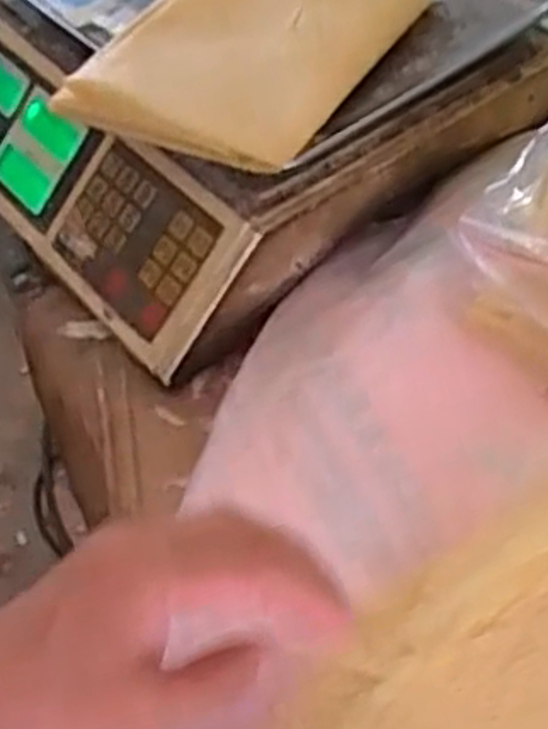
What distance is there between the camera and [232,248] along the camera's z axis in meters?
0.547

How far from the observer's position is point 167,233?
56.9 cm

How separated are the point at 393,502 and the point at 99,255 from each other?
0.790ft

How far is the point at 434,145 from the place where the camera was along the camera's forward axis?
59.9cm

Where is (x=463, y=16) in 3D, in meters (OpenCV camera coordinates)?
(0.116, -0.214, 0.632)

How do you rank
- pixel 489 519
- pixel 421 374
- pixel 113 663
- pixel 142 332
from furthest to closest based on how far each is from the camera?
pixel 142 332 > pixel 421 374 > pixel 489 519 > pixel 113 663

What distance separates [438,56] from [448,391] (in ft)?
0.711

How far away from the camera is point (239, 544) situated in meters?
0.343

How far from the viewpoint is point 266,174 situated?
0.533 m

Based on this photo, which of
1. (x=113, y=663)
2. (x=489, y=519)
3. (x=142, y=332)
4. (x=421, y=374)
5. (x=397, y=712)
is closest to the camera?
(x=113, y=663)

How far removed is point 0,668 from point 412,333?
0.282 meters

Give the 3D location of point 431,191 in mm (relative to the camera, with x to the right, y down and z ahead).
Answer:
(96, -106, 628)

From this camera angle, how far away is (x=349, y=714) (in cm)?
38.8

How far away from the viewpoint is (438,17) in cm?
63.2

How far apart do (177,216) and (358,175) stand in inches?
4.05

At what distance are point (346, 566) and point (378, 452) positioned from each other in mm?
68

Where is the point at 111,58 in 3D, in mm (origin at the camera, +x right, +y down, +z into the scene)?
(-90, -170, 567)

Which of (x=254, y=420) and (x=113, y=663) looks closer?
(x=113, y=663)

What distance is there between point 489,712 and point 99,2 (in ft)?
1.591

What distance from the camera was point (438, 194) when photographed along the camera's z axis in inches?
24.83

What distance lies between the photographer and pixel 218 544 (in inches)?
13.48

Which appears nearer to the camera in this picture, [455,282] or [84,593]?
[84,593]

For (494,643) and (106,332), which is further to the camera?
(106,332)
